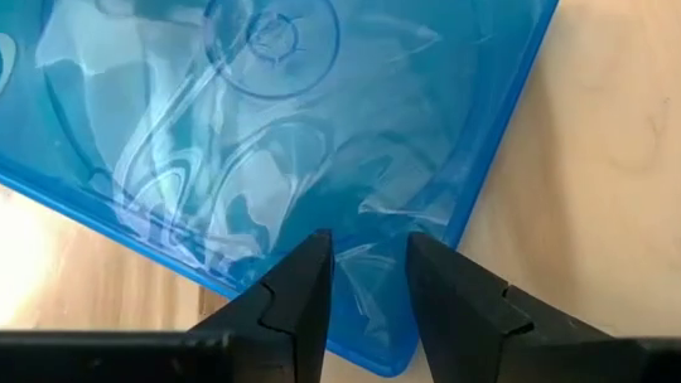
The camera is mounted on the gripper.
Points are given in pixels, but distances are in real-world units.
### What is the Euclidean distance between the spot at [30, 207] and the spot at [223, 22]? Use a full sentence.
Going straight from the spot at [30, 207] to the spot at [223, 22] covers 0.087 metres.

### So how far away from us is the spot at [52, 102] in this picture? Use a full sentence.
Relative to the camera, the spot at [52, 102] sits at a depth of 0.136 metres.

### distance from the spot at [303, 119] to the spot at [52, 102]? Use a full sentence.
The distance separating the spot at [303, 119] and the spot at [52, 102] is roughly 0.088 metres.

### I wonder if the spot at [179, 357] is further away from the camera than the spot at [209, 108]. Answer yes or no.
No.

### What is the distance between the camera and the spot at [303, 119]? Use a full sentence.
The spot at [303, 119] is at a depth of 0.122 metres.

### Please estimate how far the spot at [209, 108] lies from the spot at [179, 357]. Use a full sentence.
In the real scene, the spot at [209, 108] and the spot at [179, 357] are separated by 0.105 metres, point to point.

